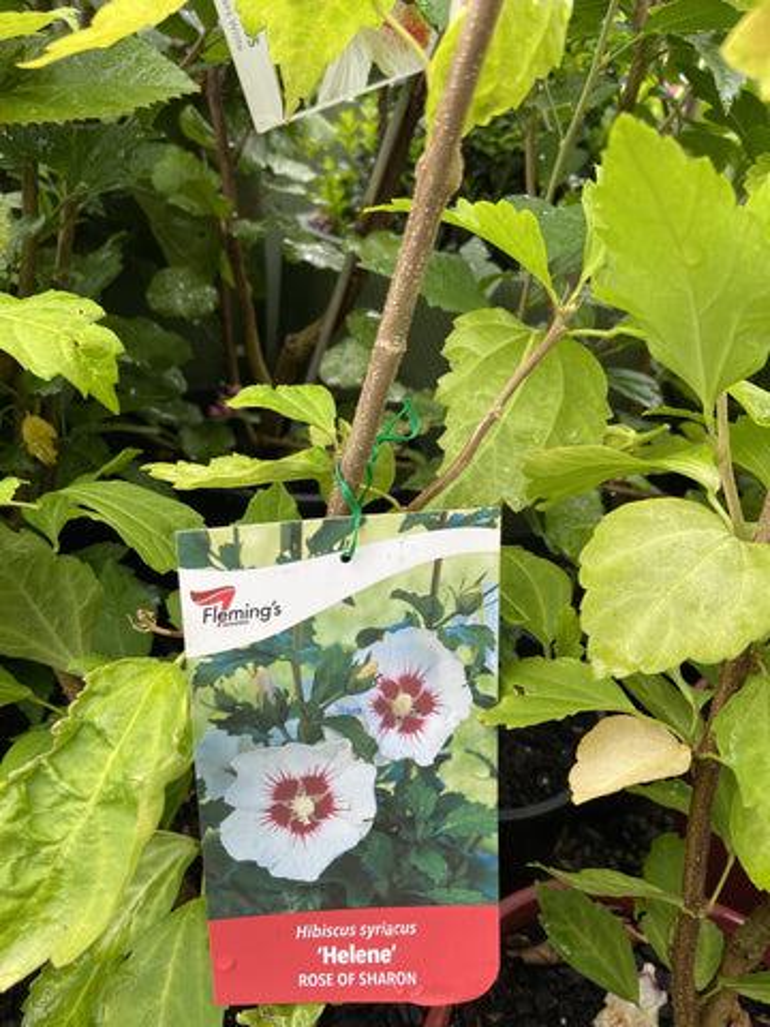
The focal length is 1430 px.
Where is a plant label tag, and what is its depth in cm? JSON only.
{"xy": [345, 754], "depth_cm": 38.5}
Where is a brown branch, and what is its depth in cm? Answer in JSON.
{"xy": [495, 411], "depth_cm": 37.7}
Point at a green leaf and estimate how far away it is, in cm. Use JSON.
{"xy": [527, 411], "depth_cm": 41.3}
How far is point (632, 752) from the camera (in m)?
0.387
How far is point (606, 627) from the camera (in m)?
0.351
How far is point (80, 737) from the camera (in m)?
0.377
